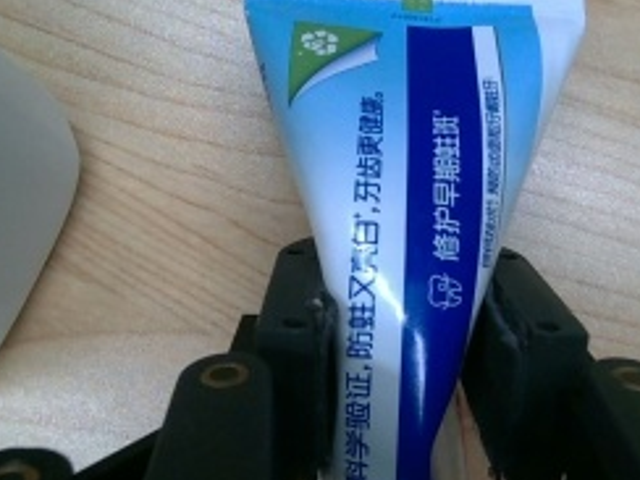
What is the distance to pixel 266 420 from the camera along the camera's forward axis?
2.45 inches

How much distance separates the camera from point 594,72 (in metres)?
0.119

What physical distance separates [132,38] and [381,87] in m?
0.067

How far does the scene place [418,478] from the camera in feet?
0.237

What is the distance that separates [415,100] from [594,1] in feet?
0.227

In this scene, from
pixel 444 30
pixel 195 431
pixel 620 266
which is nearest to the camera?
pixel 195 431

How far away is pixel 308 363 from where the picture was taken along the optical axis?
7.2cm

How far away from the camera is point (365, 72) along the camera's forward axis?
0.268 ft

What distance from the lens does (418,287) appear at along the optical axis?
7.5 centimetres

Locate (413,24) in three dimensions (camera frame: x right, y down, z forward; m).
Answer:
(0.014, -0.032, 0.085)

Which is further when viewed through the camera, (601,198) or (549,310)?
(601,198)

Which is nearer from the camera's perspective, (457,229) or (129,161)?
(457,229)

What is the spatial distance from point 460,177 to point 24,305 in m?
0.092

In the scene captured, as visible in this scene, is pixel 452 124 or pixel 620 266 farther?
pixel 620 266

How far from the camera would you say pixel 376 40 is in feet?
0.275

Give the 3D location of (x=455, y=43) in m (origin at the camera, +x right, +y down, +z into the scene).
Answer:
(0.020, -0.028, 0.083)

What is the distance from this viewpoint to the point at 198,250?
0.119m

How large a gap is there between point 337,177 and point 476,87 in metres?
0.023

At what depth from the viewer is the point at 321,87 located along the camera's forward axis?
0.270 feet

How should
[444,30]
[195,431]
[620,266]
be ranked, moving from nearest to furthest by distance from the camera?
[195,431]
[444,30]
[620,266]

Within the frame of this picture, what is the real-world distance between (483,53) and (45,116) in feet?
0.257

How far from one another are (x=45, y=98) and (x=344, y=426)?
0.281ft

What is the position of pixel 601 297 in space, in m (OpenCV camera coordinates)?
(0.059, 0.012, 0.115)
